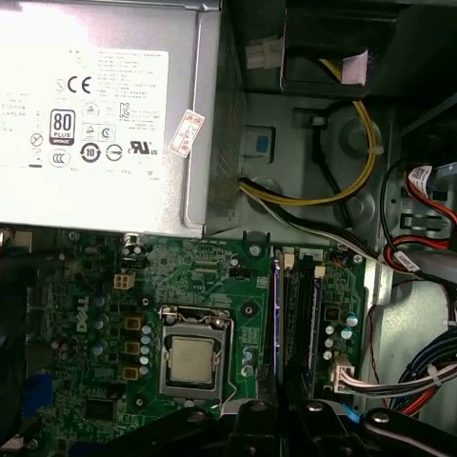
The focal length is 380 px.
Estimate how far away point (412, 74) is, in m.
0.20
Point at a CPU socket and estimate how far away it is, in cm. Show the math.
Pixel: (194, 332)
Opposite edges: (188, 398), (196, 308)
Size in the image = sqrt((196 - 188)^2 + (398 - 308)^2) = 90 px
Real size: about 6.5 cm
Distance = focal length * real size / size in the image = 380 * 6.5 / 90 = 27.4 cm
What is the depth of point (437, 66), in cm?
18.0
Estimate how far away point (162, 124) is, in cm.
12.6
